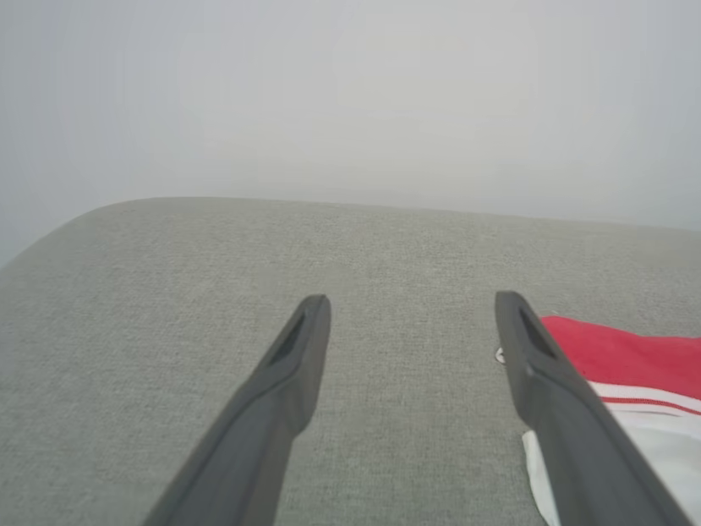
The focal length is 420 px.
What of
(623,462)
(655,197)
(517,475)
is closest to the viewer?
(623,462)

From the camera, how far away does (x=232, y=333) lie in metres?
0.286

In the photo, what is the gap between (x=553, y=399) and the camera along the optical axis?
0.223 feet

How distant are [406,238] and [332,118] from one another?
291mm

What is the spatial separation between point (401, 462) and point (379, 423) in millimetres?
24

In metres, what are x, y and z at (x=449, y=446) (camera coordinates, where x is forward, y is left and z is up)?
(0.208, -0.050, -0.092)

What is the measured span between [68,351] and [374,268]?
0.206 m

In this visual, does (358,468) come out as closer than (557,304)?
Yes

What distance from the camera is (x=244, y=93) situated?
581mm

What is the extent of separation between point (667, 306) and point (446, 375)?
0.183 metres

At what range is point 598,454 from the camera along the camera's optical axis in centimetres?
5.8

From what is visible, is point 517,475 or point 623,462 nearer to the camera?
point 623,462

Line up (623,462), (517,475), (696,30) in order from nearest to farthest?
(623,462), (517,475), (696,30)

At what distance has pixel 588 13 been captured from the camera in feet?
1.473

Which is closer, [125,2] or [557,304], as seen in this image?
[557,304]

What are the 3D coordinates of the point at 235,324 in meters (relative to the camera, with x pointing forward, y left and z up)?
(0.292, 0.074, -0.039)

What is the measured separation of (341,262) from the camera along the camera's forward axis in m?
0.342

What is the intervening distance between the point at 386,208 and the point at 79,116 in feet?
1.618

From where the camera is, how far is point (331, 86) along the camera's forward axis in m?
0.557

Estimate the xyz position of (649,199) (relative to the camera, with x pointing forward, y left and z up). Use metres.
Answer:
(0.578, -0.473, 0.099)

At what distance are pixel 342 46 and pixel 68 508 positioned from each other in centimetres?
51.8

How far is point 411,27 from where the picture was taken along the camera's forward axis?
49.6 centimetres

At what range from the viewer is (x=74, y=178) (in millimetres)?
698
